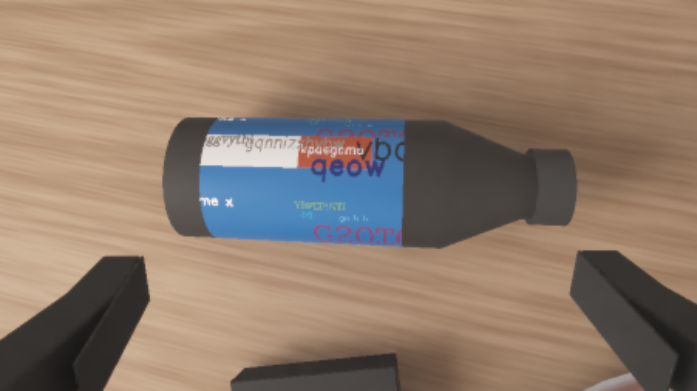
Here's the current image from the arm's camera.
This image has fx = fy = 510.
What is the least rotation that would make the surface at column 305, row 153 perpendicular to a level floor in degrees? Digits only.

71

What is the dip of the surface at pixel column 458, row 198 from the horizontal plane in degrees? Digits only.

28

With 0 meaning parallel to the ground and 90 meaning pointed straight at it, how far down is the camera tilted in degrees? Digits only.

83

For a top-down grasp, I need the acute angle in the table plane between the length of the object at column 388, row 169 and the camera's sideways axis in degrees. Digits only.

2

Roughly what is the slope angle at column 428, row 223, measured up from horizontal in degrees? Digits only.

38

